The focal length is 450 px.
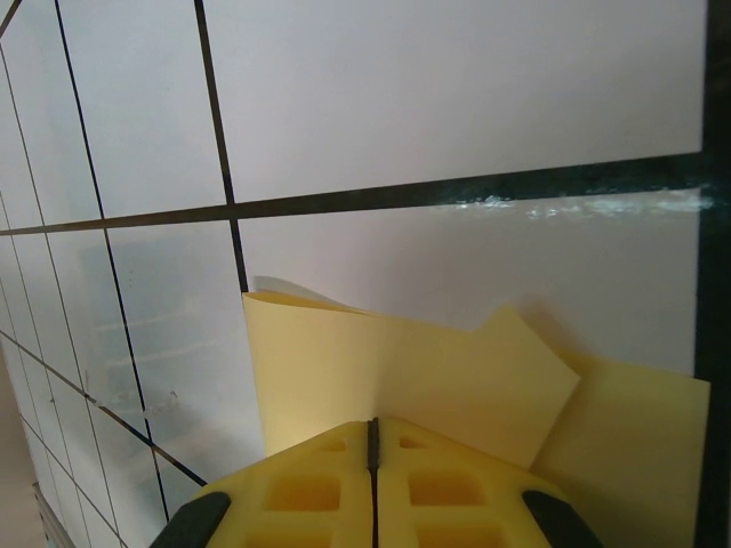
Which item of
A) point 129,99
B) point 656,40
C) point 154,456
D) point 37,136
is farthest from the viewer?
point 37,136

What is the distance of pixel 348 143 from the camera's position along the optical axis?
8.4 cm

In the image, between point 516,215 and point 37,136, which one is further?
point 37,136

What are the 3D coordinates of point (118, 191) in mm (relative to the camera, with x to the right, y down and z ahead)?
(-91, -32, 166)

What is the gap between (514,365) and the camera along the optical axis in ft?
0.230

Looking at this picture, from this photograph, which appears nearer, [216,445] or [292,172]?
[292,172]

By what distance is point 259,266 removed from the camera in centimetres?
11.3

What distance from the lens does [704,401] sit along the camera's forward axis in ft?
0.177

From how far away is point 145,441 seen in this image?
20.8 centimetres

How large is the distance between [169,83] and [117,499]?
261 millimetres

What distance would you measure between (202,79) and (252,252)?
45mm

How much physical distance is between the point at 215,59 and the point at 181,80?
0.060 feet

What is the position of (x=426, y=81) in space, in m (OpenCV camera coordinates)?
(0.010, -0.031, 0.070)

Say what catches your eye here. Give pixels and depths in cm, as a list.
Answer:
- paper (377, 360): 9.0 cm

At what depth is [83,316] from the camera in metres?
0.236

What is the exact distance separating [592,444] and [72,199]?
226 millimetres

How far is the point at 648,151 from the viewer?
5.2cm

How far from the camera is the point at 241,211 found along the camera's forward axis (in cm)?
11.3
